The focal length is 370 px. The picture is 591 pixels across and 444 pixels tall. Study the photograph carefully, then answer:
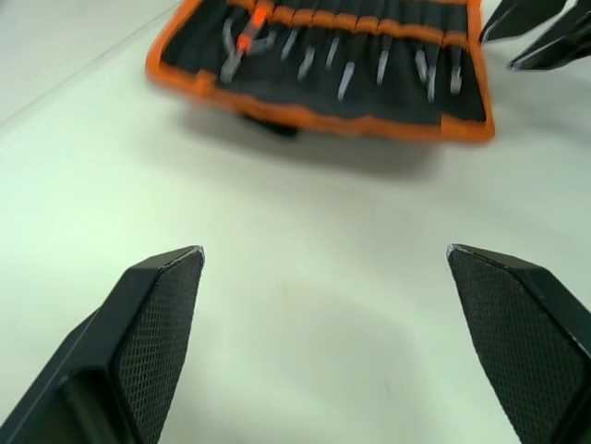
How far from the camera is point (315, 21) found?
25.6 centimetres

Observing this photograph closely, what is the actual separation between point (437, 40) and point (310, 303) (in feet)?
0.67

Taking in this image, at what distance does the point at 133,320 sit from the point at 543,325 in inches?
2.83

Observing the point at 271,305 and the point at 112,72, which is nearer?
the point at 271,305

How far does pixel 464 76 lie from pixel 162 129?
190 millimetres

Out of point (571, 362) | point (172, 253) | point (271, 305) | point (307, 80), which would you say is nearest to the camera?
point (571, 362)

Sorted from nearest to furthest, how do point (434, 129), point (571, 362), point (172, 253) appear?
point (571, 362) < point (172, 253) < point (434, 129)

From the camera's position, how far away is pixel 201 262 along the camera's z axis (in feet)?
0.34

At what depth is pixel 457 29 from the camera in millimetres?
256

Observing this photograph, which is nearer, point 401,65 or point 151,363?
point 151,363

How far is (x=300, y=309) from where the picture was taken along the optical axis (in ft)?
0.49

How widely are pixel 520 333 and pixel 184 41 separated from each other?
0.817 ft

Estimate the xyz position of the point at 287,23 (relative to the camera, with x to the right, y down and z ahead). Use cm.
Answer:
(-0.5, -13.9, 25.7)

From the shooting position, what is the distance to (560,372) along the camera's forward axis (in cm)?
6.0

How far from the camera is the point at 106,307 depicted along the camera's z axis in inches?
2.55

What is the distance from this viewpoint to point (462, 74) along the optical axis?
230 millimetres

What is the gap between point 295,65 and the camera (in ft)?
0.77

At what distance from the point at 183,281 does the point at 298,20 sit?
0.23 metres

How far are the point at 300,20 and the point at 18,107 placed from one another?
0.632 feet

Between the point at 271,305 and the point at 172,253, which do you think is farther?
the point at 271,305

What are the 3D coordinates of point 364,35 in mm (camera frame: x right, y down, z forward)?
(48, -127, 250)

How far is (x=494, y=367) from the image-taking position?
7.9 centimetres

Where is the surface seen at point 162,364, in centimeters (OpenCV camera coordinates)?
(-2.6, 2.9, 7.2)
